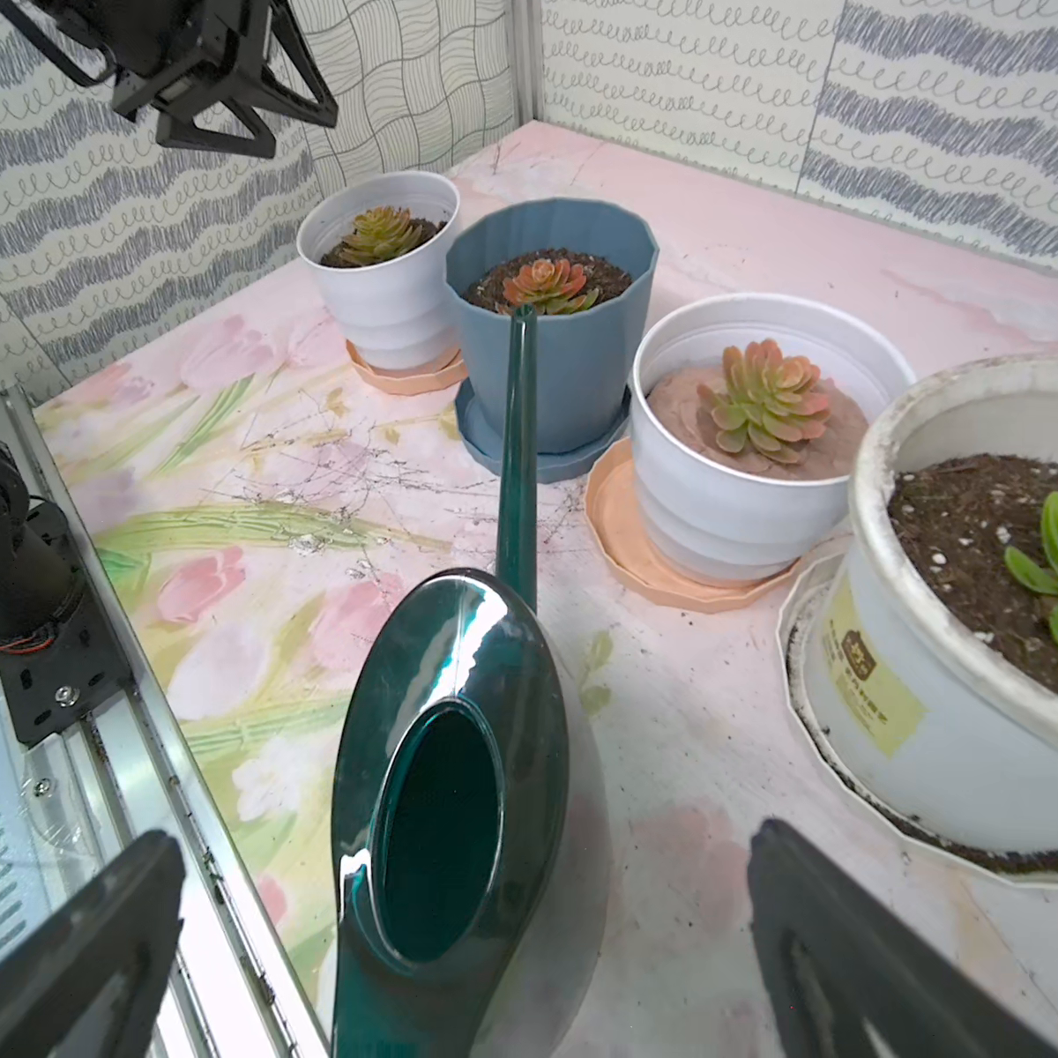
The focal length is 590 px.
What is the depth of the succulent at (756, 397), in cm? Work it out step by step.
Physical size ≈ 5.1 cm
Opposite edges: (724, 374), (812, 438)
Apparent size = √((812 − 724)² + (438 − 374)²) = 109 px
Depth = focal length × physical size ÷ apparent size = 590 × 5.1 ÷ 109 = 27.6 cm
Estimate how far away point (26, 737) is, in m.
0.365
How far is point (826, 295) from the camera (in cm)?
50.4
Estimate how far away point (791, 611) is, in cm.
34.0
